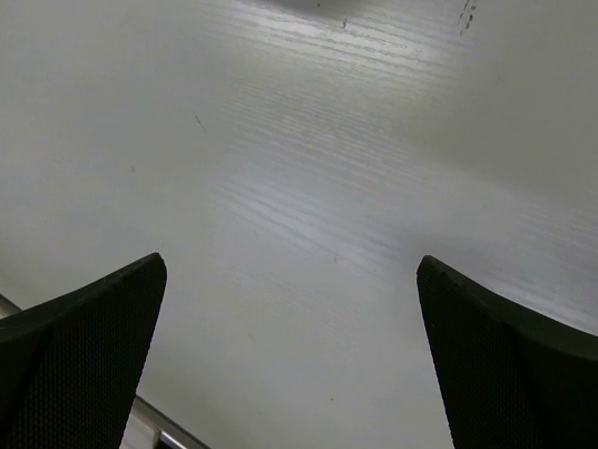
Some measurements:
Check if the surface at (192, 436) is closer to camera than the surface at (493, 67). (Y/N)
N
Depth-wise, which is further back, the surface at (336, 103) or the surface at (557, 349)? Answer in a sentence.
The surface at (336, 103) lies farther out.
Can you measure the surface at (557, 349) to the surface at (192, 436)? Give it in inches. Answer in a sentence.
My estimate is 13.9 inches.
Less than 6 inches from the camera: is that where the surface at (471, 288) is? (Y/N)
Y
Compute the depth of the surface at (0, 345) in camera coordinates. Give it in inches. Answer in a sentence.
The camera is 2.9 inches from the surface at (0, 345).
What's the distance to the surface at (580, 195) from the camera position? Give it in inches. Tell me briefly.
Close to 7.1 inches.
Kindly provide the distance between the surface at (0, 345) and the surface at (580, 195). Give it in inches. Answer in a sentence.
The distance is about 8.0 inches.
